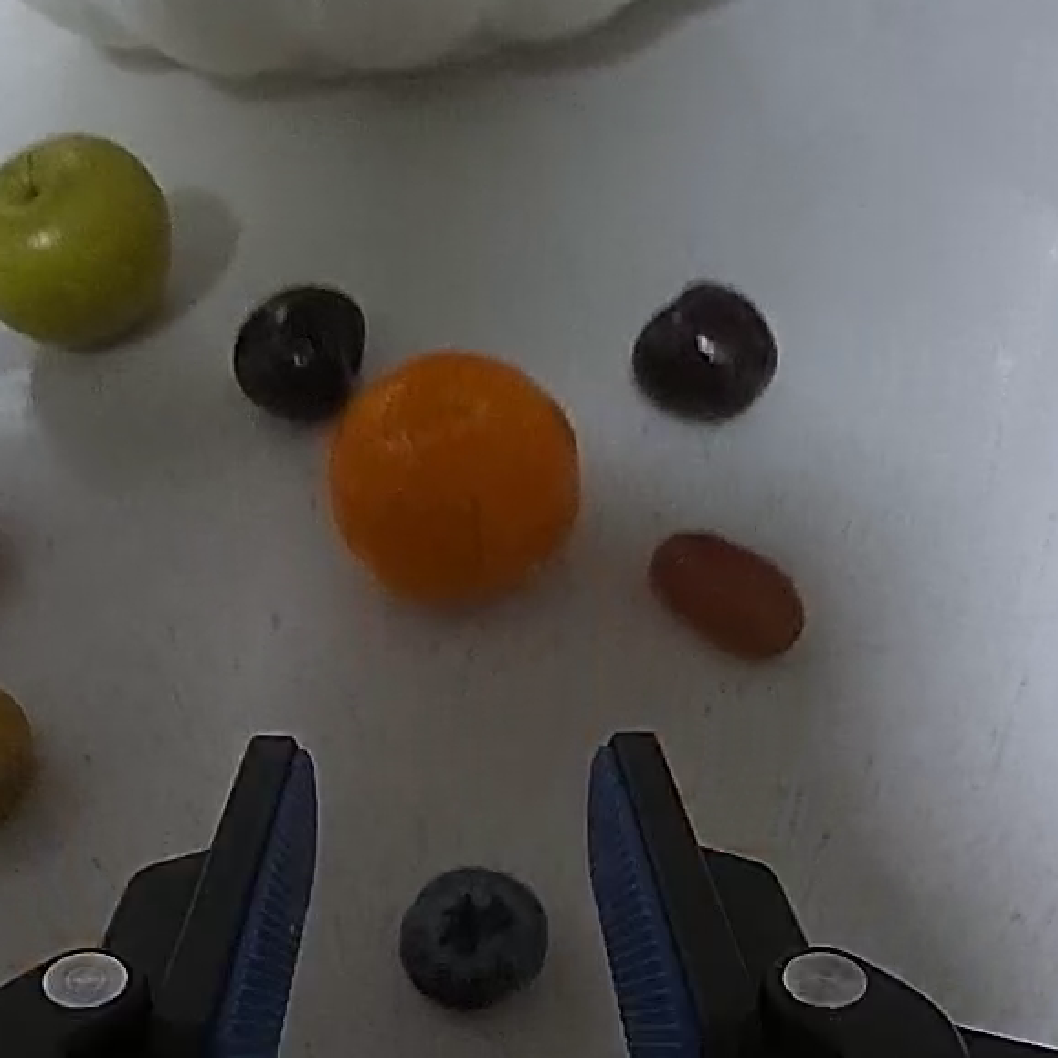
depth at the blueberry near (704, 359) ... 21.9 centimeters.
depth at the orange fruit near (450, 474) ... 19.0 centimeters.
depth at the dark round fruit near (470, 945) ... 15.5 centimeters.
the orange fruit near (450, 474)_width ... 4.3 centimeters.
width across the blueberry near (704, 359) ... 2.8 centimeters.
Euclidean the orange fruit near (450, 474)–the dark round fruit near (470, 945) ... 7.7 centimeters.
